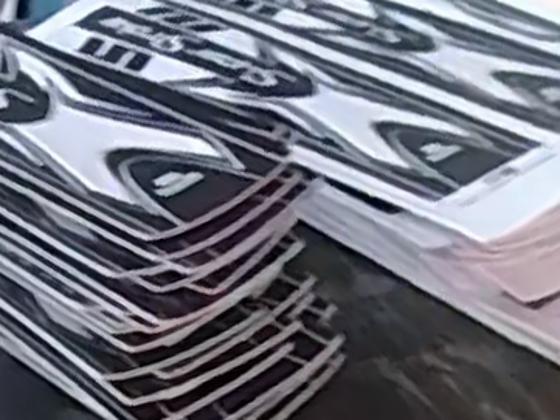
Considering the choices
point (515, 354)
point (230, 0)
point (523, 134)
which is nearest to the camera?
point (515, 354)

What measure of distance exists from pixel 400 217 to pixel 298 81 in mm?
146

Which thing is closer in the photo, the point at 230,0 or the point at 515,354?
the point at 515,354

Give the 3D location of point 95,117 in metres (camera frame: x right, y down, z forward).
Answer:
(-0.078, -0.040, 0.435)

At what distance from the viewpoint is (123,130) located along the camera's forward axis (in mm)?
425

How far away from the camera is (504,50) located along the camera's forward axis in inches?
24.09

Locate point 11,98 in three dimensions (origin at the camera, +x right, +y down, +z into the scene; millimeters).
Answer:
(-116, -49, 442)

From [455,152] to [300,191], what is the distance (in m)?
0.114

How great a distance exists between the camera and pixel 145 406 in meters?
0.357

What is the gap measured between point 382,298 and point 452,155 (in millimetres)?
72

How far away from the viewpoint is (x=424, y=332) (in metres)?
0.465

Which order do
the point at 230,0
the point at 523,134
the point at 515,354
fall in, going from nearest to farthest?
1. the point at 515,354
2. the point at 523,134
3. the point at 230,0

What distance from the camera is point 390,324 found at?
0.461 m

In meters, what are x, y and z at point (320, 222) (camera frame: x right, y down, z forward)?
(0.015, 0.005, 0.422)

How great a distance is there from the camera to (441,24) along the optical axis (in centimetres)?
64.4

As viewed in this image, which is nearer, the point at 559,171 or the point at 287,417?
the point at 287,417

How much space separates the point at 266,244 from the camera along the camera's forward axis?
15.60 inches

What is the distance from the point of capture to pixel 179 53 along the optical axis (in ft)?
1.852

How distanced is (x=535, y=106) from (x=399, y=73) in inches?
2.78

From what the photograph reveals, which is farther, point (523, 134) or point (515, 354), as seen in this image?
point (523, 134)

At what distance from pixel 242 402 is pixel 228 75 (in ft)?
0.719

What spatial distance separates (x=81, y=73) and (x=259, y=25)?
178 mm

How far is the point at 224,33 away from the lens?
59.4 centimetres
